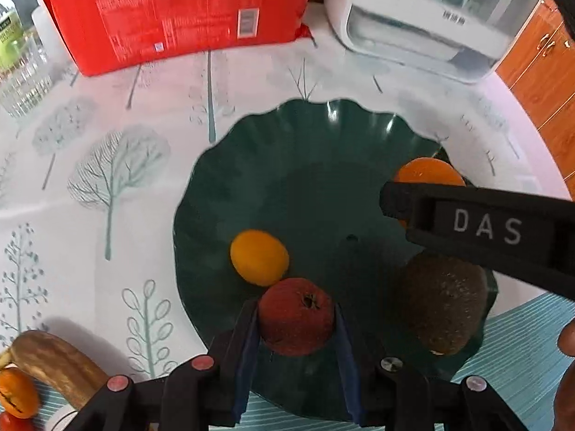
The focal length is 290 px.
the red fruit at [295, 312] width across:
29 mm
